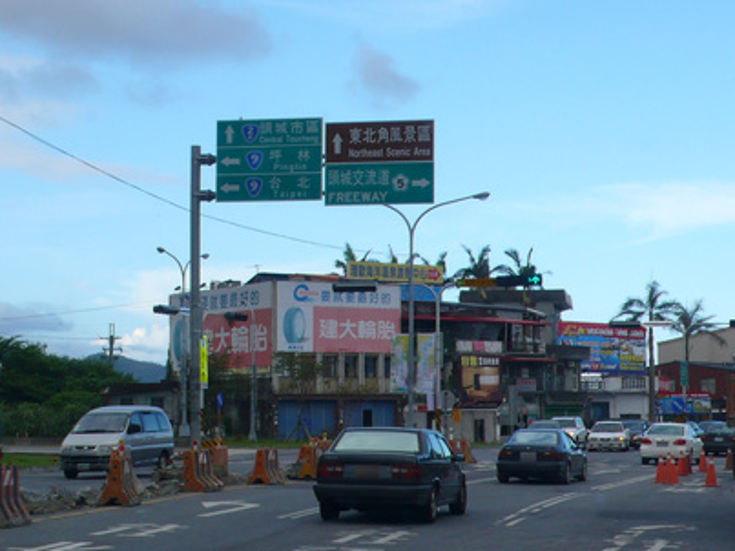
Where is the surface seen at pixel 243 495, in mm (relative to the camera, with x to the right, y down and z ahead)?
(-2364, 4198, 24316)

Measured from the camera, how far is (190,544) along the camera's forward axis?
15.4 metres

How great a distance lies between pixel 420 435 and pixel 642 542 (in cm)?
449

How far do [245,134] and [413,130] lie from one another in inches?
150

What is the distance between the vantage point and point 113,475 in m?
21.1

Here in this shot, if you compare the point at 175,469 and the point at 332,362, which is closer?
the point at 175,469

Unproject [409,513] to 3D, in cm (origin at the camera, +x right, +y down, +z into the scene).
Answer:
(68, 385, 2046)

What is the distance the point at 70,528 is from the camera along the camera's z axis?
17.4m

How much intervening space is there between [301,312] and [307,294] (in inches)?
44.7

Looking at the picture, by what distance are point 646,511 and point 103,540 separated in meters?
10.1

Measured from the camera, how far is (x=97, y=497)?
69.8ft

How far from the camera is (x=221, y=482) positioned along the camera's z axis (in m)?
26.2

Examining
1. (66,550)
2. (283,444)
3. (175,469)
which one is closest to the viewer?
(66,550)

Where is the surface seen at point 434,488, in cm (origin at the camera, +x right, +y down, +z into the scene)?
(101, 317, 1884)

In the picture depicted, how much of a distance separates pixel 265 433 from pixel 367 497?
2275 inches

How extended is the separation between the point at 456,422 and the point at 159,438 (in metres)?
22.2

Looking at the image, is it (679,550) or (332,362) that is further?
(332,362)

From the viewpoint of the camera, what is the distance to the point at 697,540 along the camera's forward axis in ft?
53.2

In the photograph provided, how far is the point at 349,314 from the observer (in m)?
77.3

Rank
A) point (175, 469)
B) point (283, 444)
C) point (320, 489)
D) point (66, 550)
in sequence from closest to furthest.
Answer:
1. point (66, 550)
2. point (320, 489)
3. point (175, 469)
4. point (283, 444)

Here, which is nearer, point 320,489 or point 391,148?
point 320,489

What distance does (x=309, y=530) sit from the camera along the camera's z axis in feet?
56.9

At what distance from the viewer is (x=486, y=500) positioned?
24.5 metres
